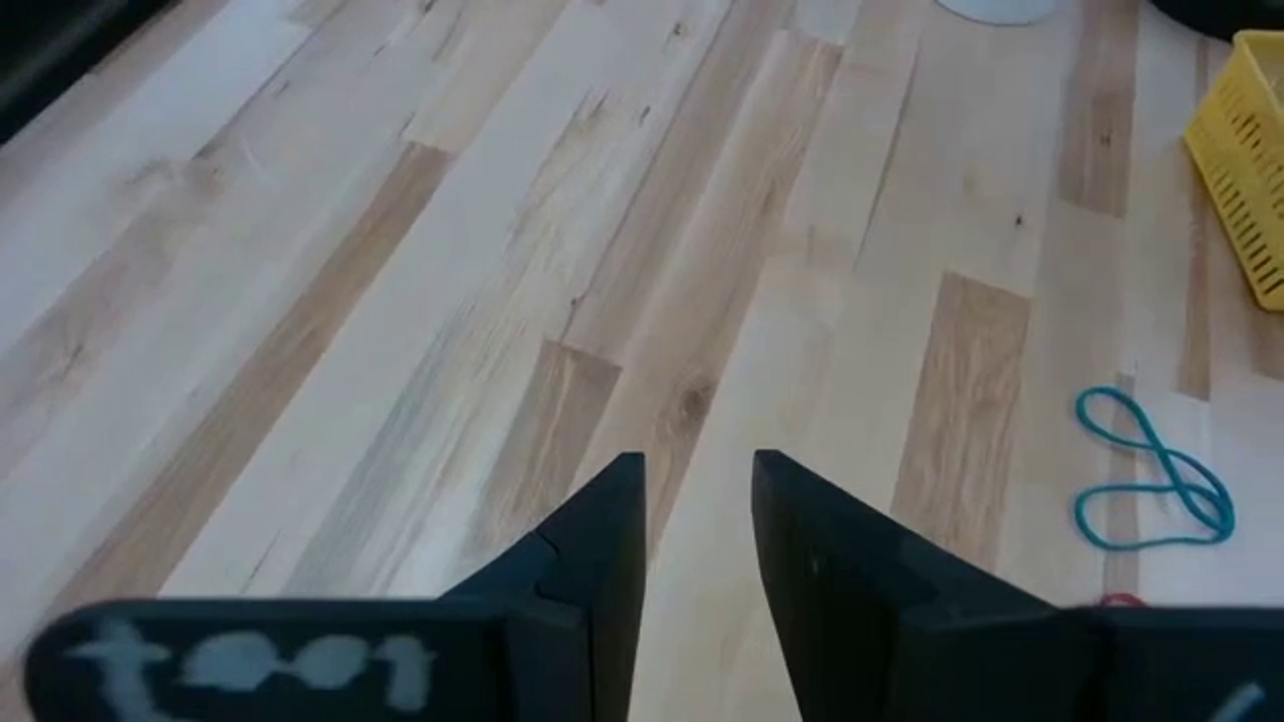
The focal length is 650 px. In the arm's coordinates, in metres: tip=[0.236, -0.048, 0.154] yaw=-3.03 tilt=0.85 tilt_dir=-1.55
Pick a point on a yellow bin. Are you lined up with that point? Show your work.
Yellow bin: at (1236, 127)
Going straight down, the gripper lands at: (634, 615)
Gap right in the picture ≈ 0.316 m
Gap up in the picture ≈ 0.239 m
Picture right, in the arm's axes = (cos(yaw), sin(yaw)) = (cos(-3.03), sin(-3.03)) = (-0.994, -0.111)
Picture up, in the arm's axes = (-sin(yaw), cos(yaw)) = (0.111, -0.994)
Move = gap right × picture right + gap up × picture up = 0.316 × (-0.994, -0.111) + 0.239 × (0.111, -0.994) = (-0.288, -0.273) m
Goal = tip + move = (0.236, -0.048) + (-0.288, -0.273) = (-0.052, -0.321) m
Length of the move = √((-0.288)² + (-0.273)²) = 0.397 m
Lined up (within 0.02 m)? 0.397 ≥ 0.02, so no
